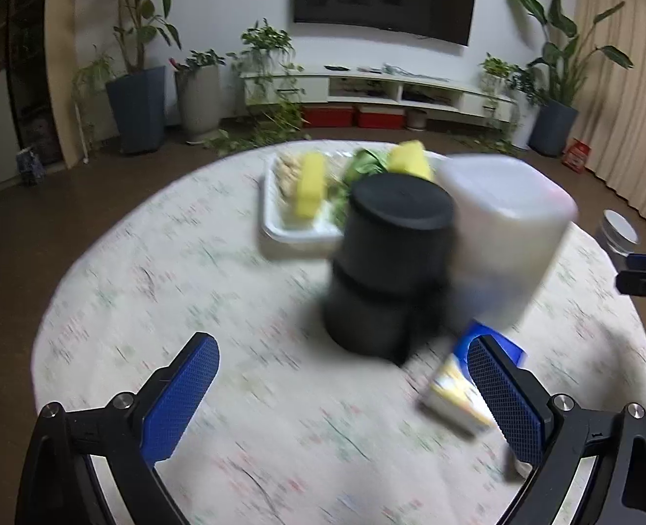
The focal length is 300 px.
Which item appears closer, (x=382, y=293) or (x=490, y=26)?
(x=382, y=293)

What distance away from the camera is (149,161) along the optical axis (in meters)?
1.546

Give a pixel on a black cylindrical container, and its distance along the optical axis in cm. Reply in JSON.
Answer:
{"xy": [387, 271], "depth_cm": 16.9}

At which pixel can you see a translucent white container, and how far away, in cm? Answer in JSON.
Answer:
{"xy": [505, 231], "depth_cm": 15.9}

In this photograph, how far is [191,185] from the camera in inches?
15.41

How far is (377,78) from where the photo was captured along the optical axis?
63.97 inches

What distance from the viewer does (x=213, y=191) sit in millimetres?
379

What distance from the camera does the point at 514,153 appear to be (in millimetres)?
1913

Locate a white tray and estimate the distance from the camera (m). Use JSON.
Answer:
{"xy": [290, 233], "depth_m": 0.267}

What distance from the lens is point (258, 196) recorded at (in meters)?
0.372

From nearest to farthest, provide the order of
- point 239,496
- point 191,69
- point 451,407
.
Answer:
point 239,496 < point 451,407 < point 191,69

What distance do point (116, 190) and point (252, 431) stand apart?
5.375 feet

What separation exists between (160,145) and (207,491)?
6.753 ft

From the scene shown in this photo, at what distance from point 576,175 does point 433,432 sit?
284.2cm

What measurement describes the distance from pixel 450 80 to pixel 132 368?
8.276ft

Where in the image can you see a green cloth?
(358, 167)

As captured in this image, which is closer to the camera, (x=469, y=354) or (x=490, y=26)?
(x=469, y=354)

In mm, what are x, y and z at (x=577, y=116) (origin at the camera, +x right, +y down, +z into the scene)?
(2339, -1337, 1801)

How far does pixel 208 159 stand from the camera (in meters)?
1.529

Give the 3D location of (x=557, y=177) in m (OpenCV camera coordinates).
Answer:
(1.777, -0.631, 1.722)

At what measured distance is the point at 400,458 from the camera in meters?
0.158
